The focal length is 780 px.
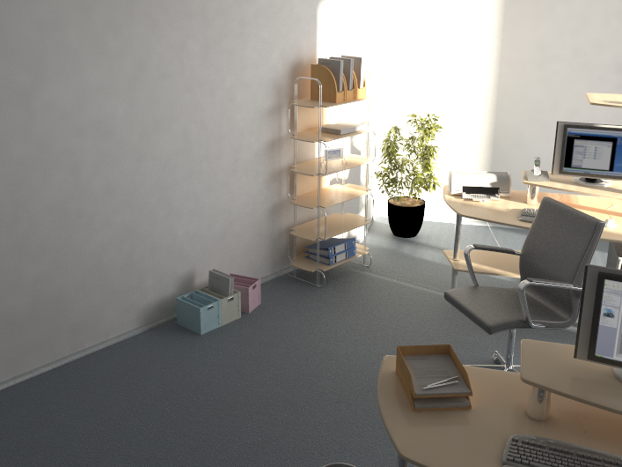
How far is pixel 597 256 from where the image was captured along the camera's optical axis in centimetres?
665

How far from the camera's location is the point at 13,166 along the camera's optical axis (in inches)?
167

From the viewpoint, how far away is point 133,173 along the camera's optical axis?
4.86m

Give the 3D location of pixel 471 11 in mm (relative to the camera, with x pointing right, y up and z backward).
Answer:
(1398, 1925, -6803)

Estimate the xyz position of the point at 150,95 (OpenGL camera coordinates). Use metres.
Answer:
(-1.00, 0.86, -4.83)

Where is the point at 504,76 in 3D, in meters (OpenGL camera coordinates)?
(1.70, 1.38, -6.91)

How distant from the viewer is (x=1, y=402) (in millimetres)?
4348

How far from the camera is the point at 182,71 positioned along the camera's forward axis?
4972 millimetres

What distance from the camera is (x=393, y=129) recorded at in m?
6.59

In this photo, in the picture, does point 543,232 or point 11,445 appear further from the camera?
point 543,232

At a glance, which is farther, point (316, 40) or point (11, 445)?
point (316, 40)

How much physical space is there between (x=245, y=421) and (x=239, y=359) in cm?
69

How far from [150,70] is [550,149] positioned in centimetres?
385

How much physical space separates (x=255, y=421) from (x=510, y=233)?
374 centimetres

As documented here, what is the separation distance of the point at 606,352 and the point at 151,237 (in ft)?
10.0

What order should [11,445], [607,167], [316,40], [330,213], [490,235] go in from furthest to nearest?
[490,235], [330,213], [316,40], [607,167], [11,445]

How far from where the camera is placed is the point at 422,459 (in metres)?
2.74

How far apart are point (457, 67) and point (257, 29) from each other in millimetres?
2317

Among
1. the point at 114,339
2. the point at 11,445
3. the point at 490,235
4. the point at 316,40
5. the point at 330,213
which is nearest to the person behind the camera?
the point at 11,445

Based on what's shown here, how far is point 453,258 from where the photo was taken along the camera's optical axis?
575 cm

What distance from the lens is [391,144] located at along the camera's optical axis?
6.76 metres

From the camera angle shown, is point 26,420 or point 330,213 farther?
point 330,213

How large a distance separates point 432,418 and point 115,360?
249 cm
